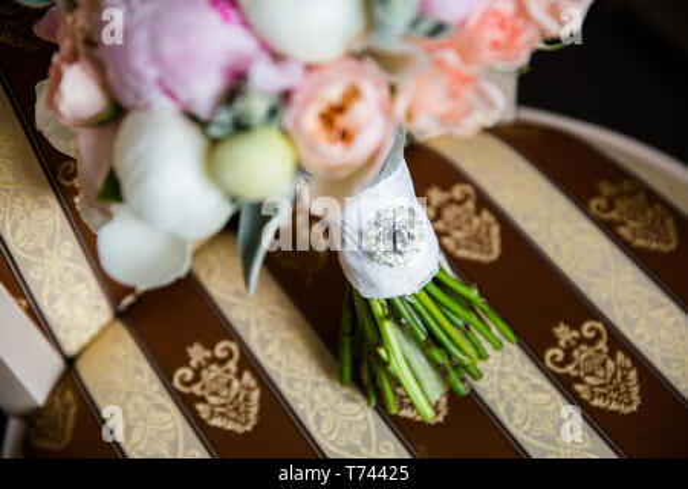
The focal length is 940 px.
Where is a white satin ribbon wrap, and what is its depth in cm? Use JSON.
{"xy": [364, 220], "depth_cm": 57.3}
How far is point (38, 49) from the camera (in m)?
0.605
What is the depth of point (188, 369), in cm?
72.6
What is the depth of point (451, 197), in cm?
78.5
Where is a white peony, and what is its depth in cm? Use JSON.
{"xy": [168, 174], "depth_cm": 42.8}
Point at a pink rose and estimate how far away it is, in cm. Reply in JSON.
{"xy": [340, 116], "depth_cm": 42.8}
